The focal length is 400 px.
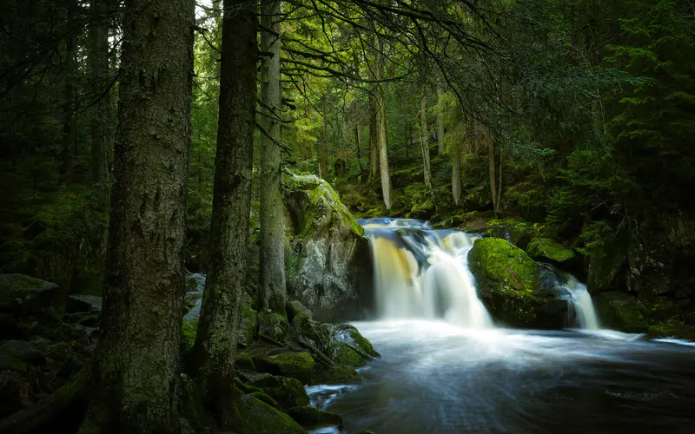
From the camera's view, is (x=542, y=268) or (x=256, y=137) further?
(x=542, y=268)

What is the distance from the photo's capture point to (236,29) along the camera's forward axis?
4113 mm

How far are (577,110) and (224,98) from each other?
3.85 meters

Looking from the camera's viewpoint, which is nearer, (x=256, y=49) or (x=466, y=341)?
(x=256, y=49)

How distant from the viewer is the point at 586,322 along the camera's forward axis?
11445mm

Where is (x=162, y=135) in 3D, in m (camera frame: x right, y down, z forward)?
(-1.30, -0.57, 2.83)

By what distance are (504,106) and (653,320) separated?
913 centimetres

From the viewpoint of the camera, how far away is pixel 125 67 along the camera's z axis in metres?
2.82

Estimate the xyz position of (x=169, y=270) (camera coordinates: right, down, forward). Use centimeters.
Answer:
(-124, 37, 280)

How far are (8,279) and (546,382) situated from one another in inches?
351

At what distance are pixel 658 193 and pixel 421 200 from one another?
537 inches

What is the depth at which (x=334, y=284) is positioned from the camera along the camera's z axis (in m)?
13.5

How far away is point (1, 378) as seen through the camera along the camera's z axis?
10.5ft

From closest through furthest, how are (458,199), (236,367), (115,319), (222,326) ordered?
(115,319)
(222,326)
(236,367)
(458,199)

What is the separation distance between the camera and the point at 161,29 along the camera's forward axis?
2846 millimetres

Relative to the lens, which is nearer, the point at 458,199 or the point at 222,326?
the point at 222,326

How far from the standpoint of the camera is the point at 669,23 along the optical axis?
29.5ft

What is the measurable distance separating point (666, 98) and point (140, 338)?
11.0 meters

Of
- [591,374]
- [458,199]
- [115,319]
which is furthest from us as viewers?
[458,199]

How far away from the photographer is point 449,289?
13.6m

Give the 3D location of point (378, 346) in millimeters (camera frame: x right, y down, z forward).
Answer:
(809, 3408, 10570)

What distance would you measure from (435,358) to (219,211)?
7360 millimetres

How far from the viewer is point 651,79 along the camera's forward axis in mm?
8445
